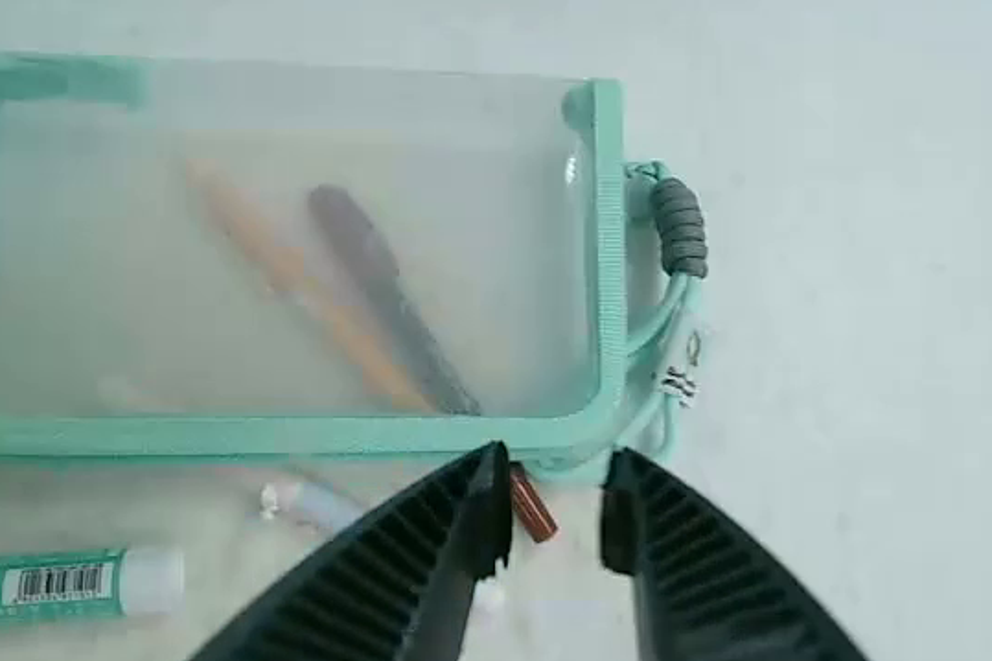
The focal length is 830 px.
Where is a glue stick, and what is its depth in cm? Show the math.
Pixel: (120, 582)
Edges: (64, 553), (68, 617)
Apparent size = sqrt((68 - 64)^2 + (617 - 553)^2) = 64 px
Physical size ≈ 1.7 cm
Distance from the camera = focal length * physical size / apparent size = 830 * 1.7 / 64 = 22.0 cm
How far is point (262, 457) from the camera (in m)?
0.241
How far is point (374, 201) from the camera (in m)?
0.289
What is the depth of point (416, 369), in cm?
27.5
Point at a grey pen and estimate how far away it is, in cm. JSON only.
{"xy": [357, 243], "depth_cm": 28.4}
